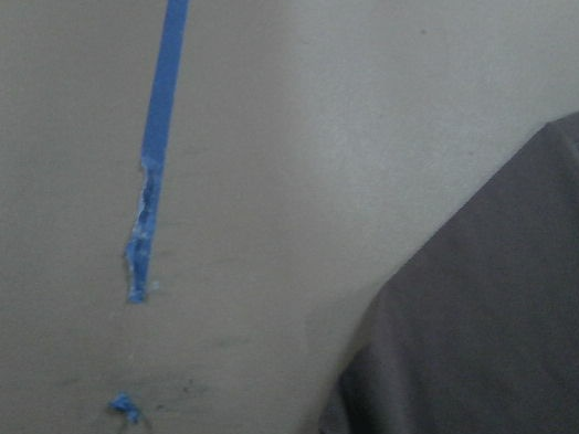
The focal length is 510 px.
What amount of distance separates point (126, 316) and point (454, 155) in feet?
0.49

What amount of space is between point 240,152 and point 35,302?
0.10 metres

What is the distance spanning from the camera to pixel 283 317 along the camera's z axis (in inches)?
7.38

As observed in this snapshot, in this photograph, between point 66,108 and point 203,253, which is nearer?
point 203,253

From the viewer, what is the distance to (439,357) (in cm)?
18.5

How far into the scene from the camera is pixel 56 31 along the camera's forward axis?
0.779ft

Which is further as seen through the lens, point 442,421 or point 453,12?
point 453,12

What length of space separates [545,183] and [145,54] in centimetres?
18.7

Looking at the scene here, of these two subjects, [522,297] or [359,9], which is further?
[359,9]

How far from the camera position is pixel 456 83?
0.24 metres

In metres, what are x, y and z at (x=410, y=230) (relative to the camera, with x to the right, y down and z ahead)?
(0.049, 0.005, 0.207)

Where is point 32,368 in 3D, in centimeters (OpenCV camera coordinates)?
(-8.6, 5.0, 17.3)

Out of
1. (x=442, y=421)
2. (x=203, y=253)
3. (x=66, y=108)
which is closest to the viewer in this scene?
(x=442, y=421)

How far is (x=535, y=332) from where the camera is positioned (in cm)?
19.2

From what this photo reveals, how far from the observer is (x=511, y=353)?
0.19m

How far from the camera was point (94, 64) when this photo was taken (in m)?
0.23

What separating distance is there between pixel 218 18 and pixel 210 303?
0.464 feet

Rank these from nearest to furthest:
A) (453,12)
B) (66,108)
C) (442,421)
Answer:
(442,421)
(66,108)
(453,12)

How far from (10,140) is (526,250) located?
0.702 feet

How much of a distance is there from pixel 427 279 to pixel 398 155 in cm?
5.7

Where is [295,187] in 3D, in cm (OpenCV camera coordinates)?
(0.3, -1.2, 21.1)

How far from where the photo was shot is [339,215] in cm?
20.7

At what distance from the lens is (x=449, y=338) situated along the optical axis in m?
0.19
